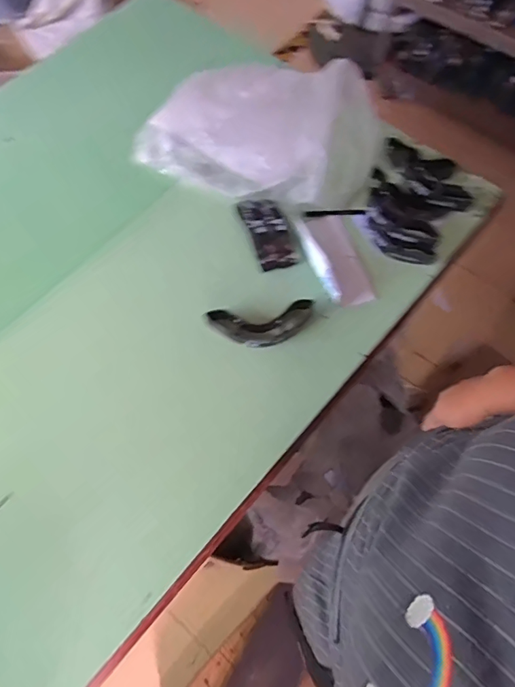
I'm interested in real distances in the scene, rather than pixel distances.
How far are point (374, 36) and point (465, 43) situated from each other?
0.398 metres

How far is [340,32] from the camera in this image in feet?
6.628

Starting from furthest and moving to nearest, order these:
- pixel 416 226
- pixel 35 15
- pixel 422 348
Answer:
pixel 35 15
pixel 422 348
pixel 416 226

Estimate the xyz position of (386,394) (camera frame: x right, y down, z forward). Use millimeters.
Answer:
(287, 114, 1039)

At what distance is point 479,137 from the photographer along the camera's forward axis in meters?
1.989

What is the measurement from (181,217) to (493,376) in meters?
0.652

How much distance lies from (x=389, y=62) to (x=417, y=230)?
4.910 ft

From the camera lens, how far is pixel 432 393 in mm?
1633

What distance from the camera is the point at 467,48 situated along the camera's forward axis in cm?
169.5

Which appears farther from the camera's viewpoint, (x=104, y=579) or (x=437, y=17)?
(x=437, y=17)

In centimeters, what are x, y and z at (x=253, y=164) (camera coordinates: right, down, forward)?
(-0.7, -34.9, 91.0)

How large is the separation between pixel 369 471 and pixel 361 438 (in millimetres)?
77

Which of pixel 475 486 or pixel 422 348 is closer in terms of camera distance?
pixel 475 486

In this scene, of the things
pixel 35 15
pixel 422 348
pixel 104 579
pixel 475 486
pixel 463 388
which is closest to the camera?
pixel 475 486

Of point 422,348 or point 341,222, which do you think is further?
point 422,348

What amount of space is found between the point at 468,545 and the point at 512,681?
2.48 inches

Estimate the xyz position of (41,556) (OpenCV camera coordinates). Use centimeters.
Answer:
(-33.3, 32.7, 71.9)

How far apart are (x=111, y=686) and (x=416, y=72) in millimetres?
2390

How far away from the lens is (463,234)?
2.977ft

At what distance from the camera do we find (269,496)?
0.881m

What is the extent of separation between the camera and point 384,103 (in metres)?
2.125

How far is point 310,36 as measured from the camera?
2.158 meters

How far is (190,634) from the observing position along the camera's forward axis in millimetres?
1292
